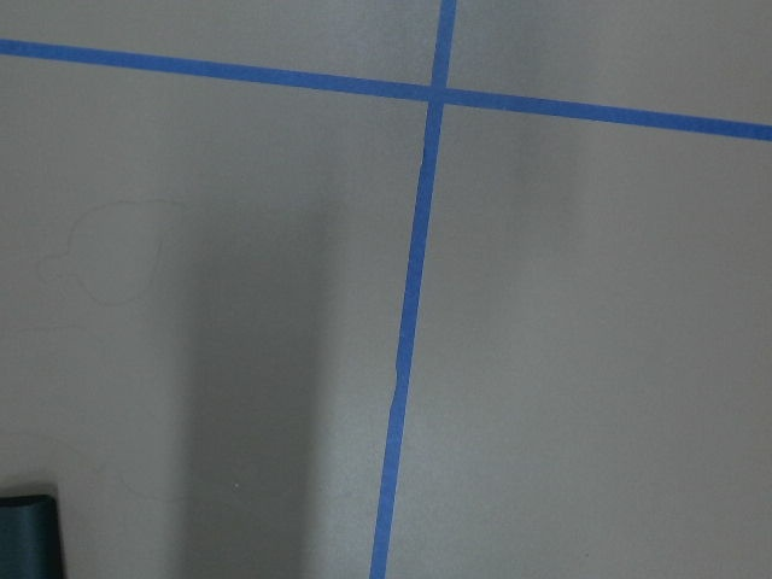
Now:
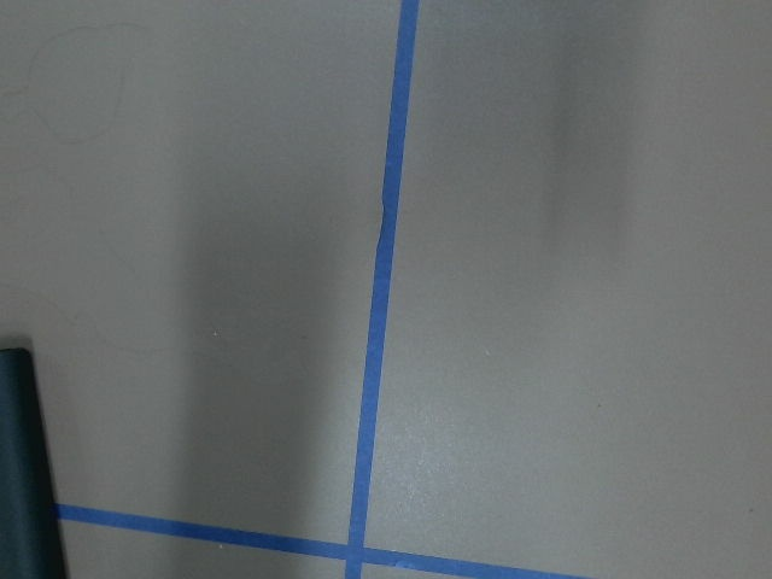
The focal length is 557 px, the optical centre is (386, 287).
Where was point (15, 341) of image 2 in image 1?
[39, 488]
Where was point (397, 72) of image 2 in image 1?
[412, 257]
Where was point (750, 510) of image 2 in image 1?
out of view
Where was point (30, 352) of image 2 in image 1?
[55, 500]
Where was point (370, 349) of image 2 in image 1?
[382, 502]
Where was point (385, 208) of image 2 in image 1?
[398, 375]
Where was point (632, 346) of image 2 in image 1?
[616, 504]
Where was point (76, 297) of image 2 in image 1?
[103, 447]
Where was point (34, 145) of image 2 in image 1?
[71, 305]
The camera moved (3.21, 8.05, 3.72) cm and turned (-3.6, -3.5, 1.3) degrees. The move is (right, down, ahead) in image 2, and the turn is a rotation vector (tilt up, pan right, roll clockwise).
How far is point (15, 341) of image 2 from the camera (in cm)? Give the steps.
Match in image 1: (39, 488)
Lens distortion: small
With the camera's turn undone = (39, 488) rotated by (3.6, 3.5, -1.3) degrees = (95, 450)
Shift in y = 450 - 341 = 109 px
Pixels from centre = 450 - 287 = 163 px
Depth = (focal length × move down - pixels from centre × move ahead) / shift = (557 × 8.05 - 163 × 3.72) / 109 = (4483.85 - 606.36) / 109 = 3877.49 / 109 = 35.6 cm
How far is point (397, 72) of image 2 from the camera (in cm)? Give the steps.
Match in image 1: (412, 257)
Lens distortion: small
With the camera's turn undone = (412, 257) rotated by (3.6, 3.5, -1.3) degrees = (445, 221)
Shift in y = 221 - 72 = 149 px
Pixels from centre = 221 - 287 = -66 px
Depth = (focal length × move down - pixels from centre × move ahead) / shift = (557 × 8.05 - (-66) × 3.72) / 149 = (4483.85 - (-245.52)) / 149 = 4729.37 / 149 = 31.7 cm
